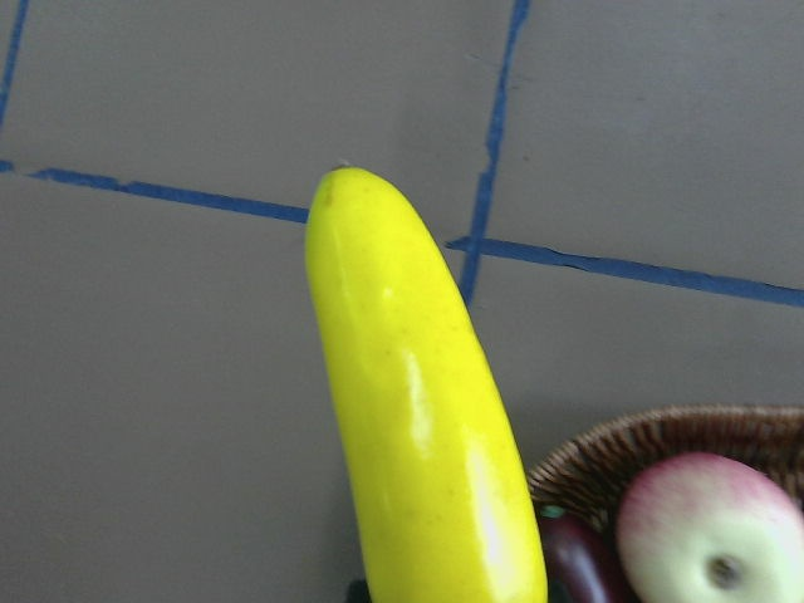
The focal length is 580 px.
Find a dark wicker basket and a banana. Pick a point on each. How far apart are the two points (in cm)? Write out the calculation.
Dark wicker basket: at (584, 476), depth: about 31.2 cm
Banana: at (447, 530), depth: about 12.5 cm
Difference across the image: about 9.9 cm
Depth difference = 31.2 - 12.5 = 18.7 cm
Straight-line distance = sqrt(difference across the image^2 + depth difference^2) = sqrt(9.9^2 + 18.7^2) = 21.2 cm
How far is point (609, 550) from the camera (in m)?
0.281
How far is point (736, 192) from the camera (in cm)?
32.7
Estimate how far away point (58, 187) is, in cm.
44.5
